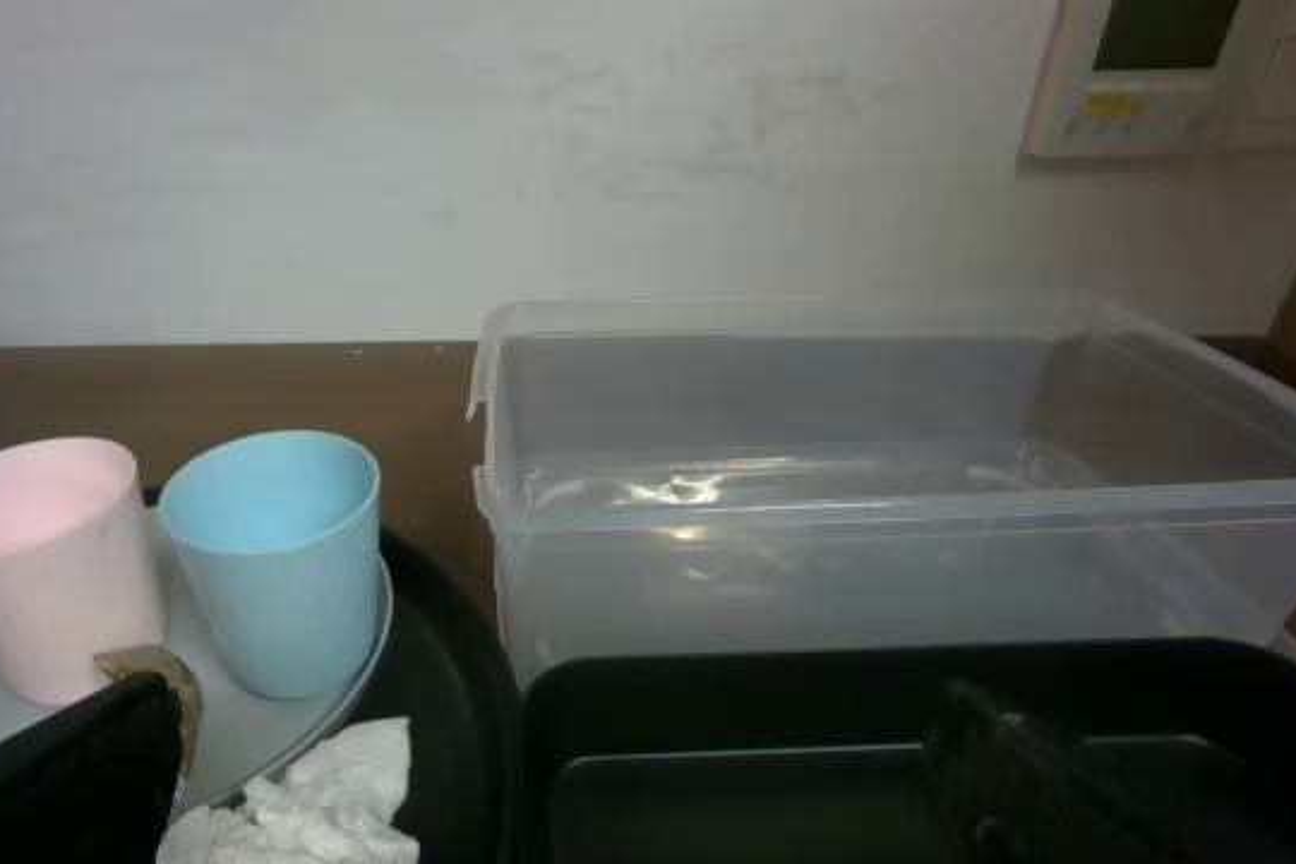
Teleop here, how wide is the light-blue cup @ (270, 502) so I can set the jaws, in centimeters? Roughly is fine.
The width of the light-blue cup @ (270, 502) is 7 centimeters.
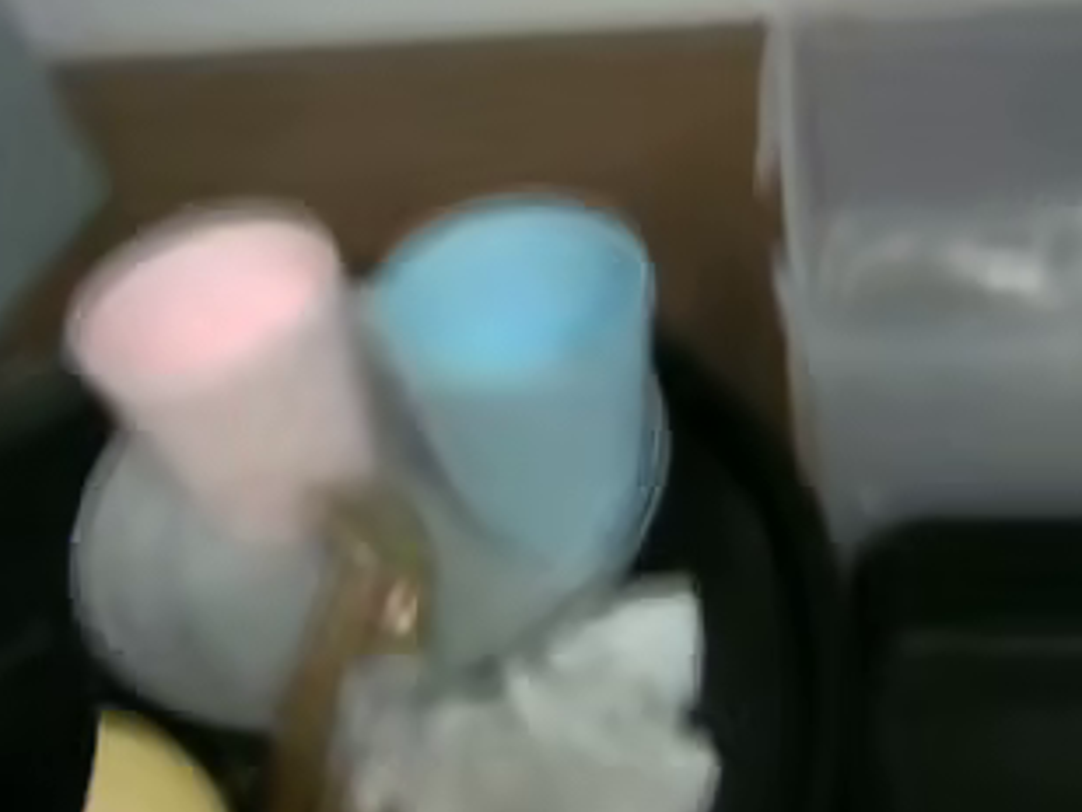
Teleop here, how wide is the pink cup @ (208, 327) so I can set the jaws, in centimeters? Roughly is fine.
The width of the pink cup @ (208, 327) is 7 centimeters.
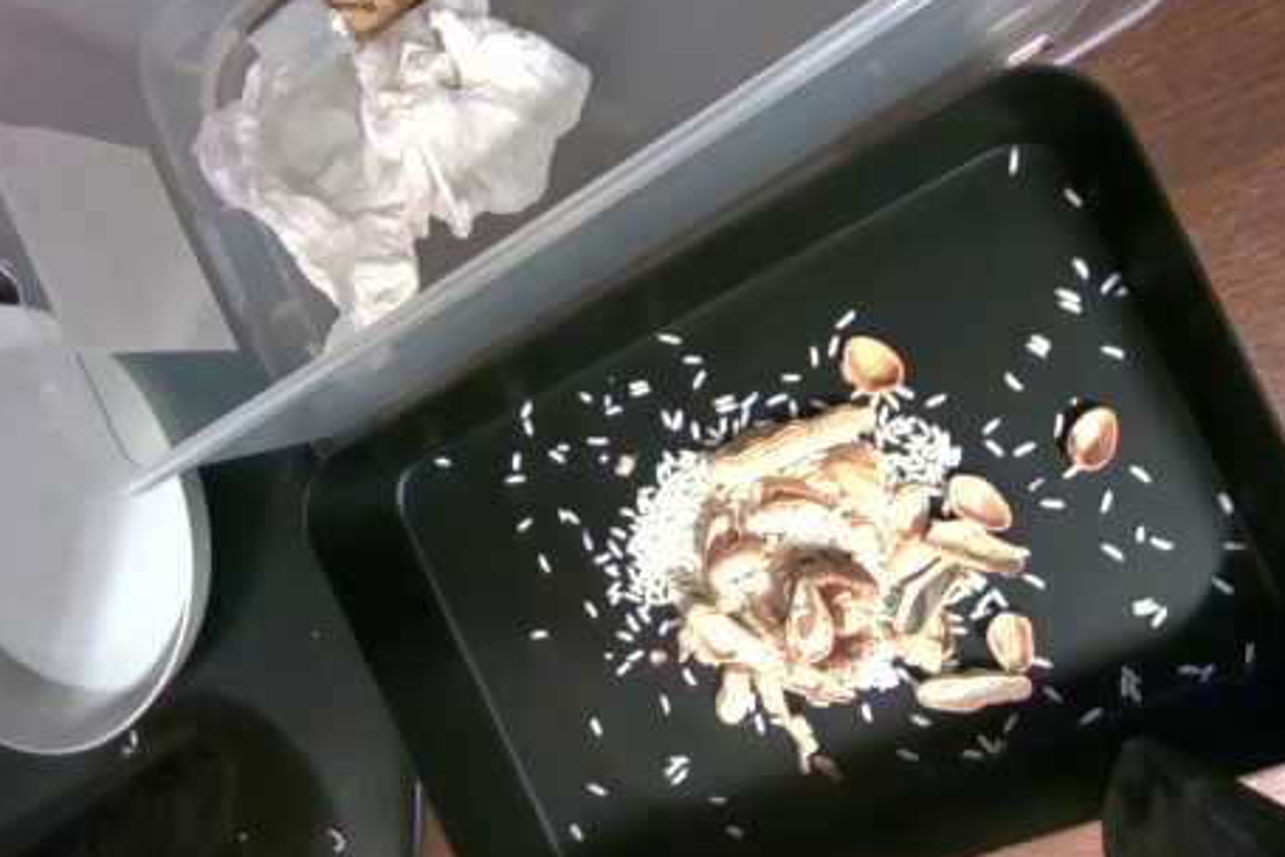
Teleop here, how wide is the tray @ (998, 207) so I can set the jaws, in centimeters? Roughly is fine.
The width of the tray @ (998, 207) is 28 centimeters.
